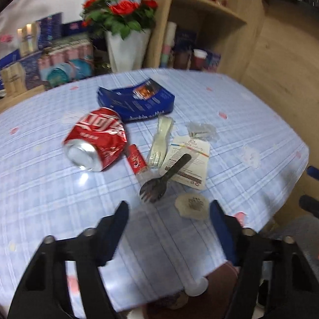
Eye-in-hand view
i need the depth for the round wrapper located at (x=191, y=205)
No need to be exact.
approximately 19 cm

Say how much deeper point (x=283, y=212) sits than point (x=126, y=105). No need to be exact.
approximately 30 cm

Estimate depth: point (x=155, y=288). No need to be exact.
approximately 13 cm

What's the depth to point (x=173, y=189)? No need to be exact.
approximately 22 cm

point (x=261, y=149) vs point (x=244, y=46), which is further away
point (x=244, y=46)

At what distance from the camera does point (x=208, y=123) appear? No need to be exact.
approximately 34 cm

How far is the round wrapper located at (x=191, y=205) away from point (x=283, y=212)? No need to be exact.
approximately 81 cm

